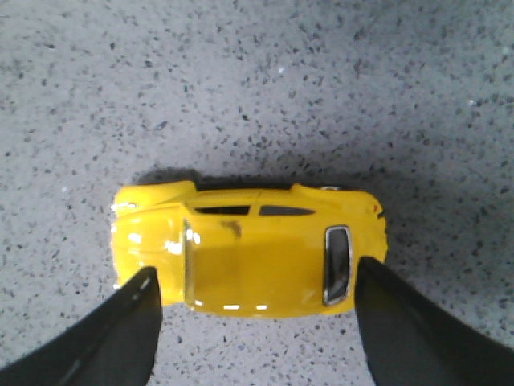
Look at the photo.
- gripper opening for the car located at (254, 252): 4.3 cm.
- the car located at (254, 252) actual length: 10.0 cm.
- the car located at (254, 252) z-depth: 12.6 cm.
